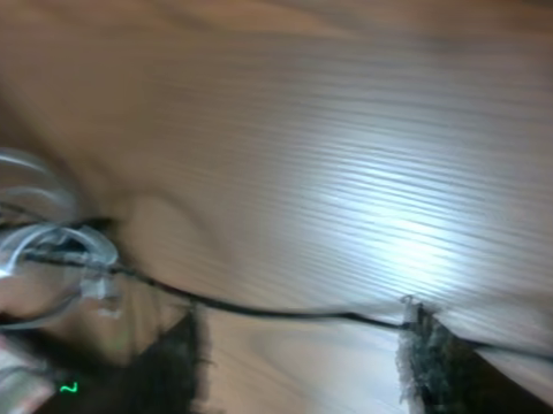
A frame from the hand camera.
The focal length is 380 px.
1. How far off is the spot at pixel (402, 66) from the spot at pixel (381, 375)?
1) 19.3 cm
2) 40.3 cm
1
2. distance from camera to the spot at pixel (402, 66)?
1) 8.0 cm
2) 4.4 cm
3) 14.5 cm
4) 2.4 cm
3
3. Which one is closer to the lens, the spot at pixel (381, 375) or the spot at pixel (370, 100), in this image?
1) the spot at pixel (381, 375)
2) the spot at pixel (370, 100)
2
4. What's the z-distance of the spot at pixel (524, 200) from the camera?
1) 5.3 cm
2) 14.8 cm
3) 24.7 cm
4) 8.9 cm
2
